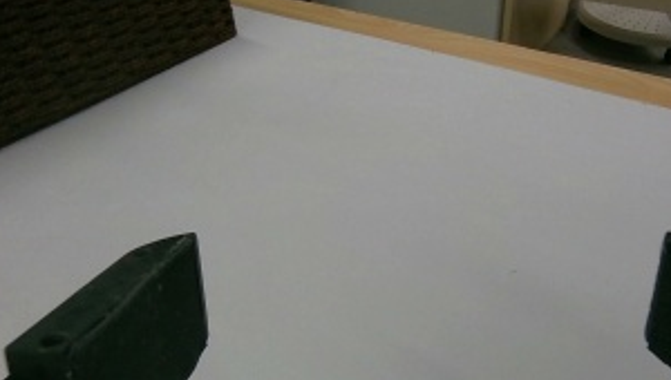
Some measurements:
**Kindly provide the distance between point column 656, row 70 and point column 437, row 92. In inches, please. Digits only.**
56.4

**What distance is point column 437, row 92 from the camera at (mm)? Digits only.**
415

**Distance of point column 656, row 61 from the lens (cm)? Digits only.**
152.1

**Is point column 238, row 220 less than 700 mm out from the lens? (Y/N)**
Y

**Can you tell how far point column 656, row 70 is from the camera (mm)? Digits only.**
1467

